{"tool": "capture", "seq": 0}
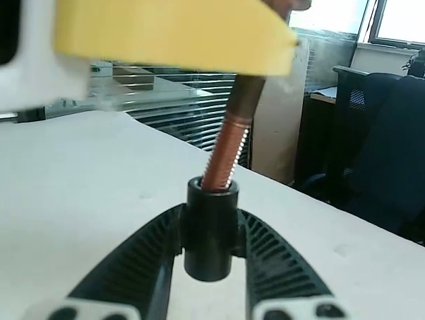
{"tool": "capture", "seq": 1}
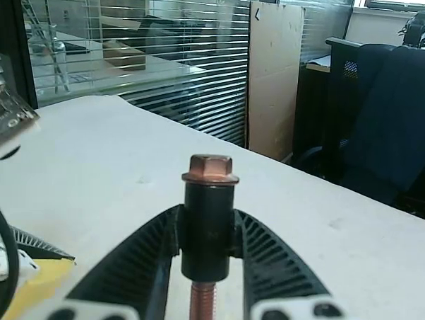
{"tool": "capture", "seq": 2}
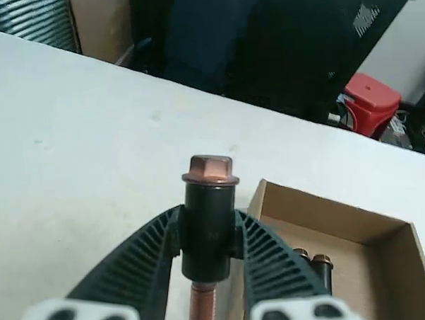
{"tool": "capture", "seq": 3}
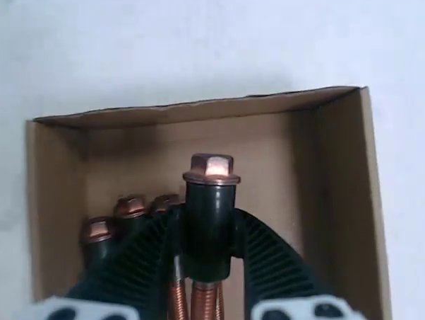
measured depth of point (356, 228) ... 163 mm.
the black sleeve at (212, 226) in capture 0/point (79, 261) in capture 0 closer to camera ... The black sleeve at (212, 226) in capture 0.
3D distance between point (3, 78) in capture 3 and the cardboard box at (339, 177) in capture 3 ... 202 mm.
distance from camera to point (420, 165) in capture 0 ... 572 mm.
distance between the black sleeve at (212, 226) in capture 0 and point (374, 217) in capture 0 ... 620 mm.
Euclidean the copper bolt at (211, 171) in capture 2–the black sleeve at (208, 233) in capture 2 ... 24 mm.
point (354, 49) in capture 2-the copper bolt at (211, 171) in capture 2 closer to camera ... The copper bolt at (211, 171) in capture 2.
